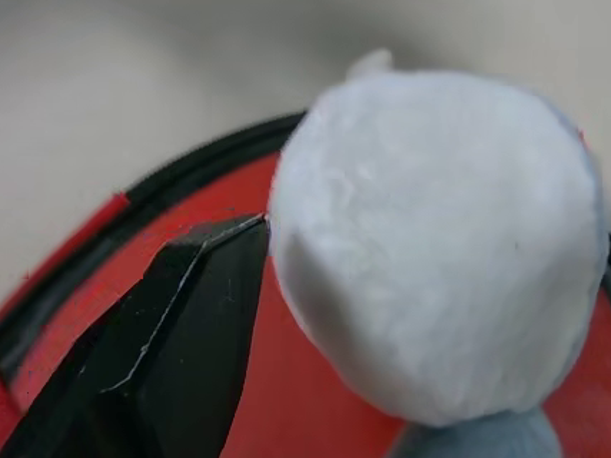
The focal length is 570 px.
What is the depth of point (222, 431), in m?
0.078
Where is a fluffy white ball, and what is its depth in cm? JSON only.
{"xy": [438, 213], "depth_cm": 9.6}
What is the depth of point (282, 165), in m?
0.109
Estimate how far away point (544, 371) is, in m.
0.101
